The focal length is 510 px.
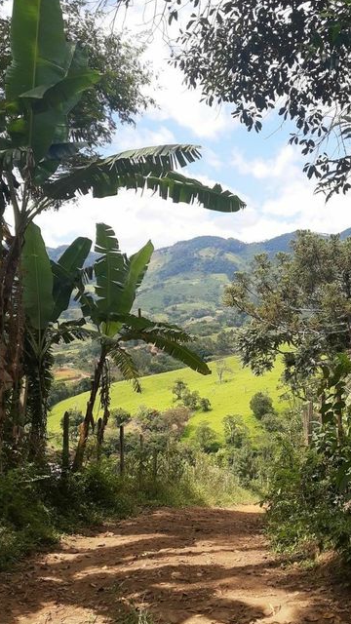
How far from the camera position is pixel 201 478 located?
13.9 metres

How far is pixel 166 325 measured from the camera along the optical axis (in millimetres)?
9343

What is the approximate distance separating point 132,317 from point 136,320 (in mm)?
100

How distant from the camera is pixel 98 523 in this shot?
24.4ft

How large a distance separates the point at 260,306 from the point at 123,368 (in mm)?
6702

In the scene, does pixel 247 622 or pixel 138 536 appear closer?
pixel 247 622

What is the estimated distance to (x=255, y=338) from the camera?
50.7 ft

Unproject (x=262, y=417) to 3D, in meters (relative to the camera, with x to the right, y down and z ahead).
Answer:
(7.66, 9.30, 44.45)

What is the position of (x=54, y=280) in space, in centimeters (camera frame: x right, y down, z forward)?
(-214, -55, 922)

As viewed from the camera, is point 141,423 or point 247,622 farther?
point 141,423

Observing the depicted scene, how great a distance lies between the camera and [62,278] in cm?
919

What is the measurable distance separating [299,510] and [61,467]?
4062 mm

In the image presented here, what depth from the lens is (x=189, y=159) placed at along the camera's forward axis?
26.2ft

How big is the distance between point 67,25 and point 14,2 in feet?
16.4

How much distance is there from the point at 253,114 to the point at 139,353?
245ft

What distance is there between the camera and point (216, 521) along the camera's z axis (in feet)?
27.7

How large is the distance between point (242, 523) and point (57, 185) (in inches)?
238

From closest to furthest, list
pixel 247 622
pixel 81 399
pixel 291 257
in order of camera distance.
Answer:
pixel 247 622
pixel 291 257
pixel 81 399

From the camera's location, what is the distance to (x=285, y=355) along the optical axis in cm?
1605

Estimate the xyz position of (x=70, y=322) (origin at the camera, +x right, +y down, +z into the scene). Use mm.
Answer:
(-1820, 188, 9040)

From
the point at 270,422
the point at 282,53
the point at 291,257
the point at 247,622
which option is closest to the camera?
the point at 247,622

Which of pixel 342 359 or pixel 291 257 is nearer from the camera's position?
pixel 342 359

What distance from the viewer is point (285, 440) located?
6357mm
